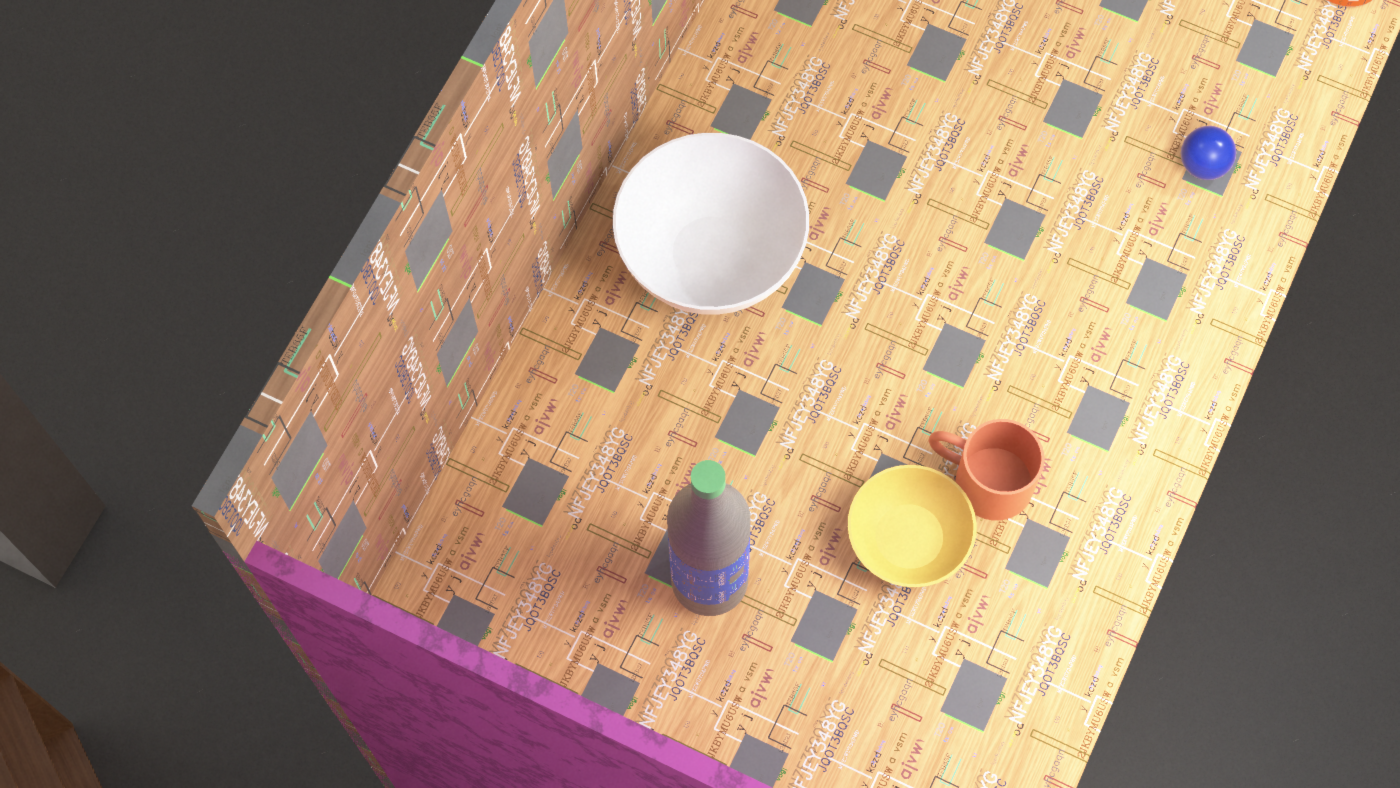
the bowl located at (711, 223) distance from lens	2.32 metres
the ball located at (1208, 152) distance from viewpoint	2.29 metres
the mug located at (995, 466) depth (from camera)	2.21 metres
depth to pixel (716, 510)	1.94 metres
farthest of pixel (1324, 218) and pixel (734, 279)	pixel (1324, 218)
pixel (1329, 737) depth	3.01 metres
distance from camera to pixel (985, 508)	2.17 metres
